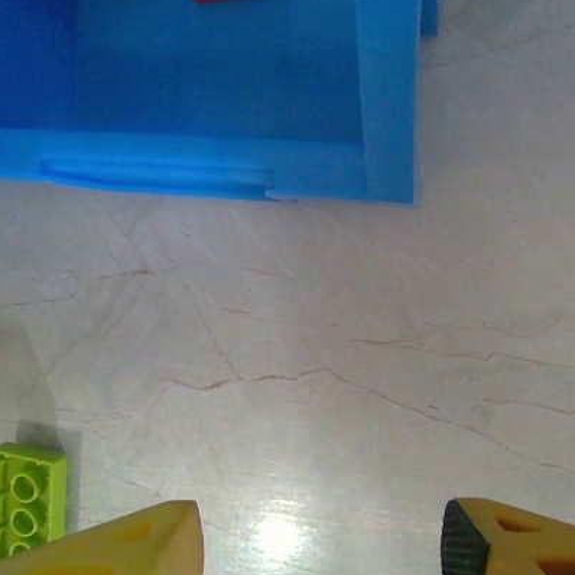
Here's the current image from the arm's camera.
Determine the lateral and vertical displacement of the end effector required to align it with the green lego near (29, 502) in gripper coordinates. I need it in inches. Left by 4.9in and down by 4.2in
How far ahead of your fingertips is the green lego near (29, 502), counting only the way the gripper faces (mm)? 115mm
